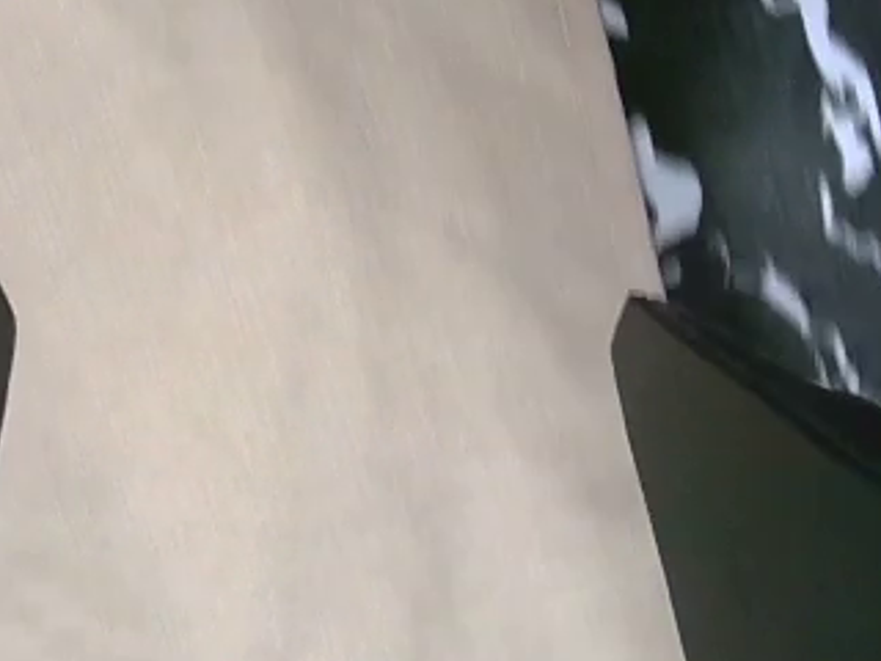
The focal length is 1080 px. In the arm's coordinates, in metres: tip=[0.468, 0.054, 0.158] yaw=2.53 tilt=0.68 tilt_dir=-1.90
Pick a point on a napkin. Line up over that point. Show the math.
Napkin: pixel (117, 59)
Spot straight below the gripper: (429, 139)
Gap right in the image ≈ -0.085 m
Gap up in the image ≈ 0.020 m
Image right, in the arm's axes = (cos(yaw), sin(yaw)) = (cos(2.53), sin(2.53)) = (-0.819, 0.574)
Image up, in the arm's axes = (-sin(yaw), cos(yaw)) = (-0.574, -0.819)
Move = gap right * image right + gap up * image up = -0.085 * (-0.819, 0.574) + 0.020 * (-0.574, -0.819) = (0.058, -0.065) m
Goal = tip + move = (0.468, 0.054) + (0.058, -0.065) = (0.526, -0.011) m
Distance to move = sqrt(0.058^2 + (-0.065)^2) = 0.087 m
Lined up already (within 0.02 m)? 0.087 >= 0.02, so no
